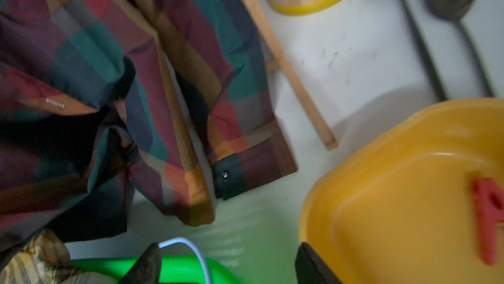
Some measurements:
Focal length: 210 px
> distance from fingertips to the orange tray at (378, 207)? Reply in plain English.
Around 0.162 m to the orange tray at (378, 207).
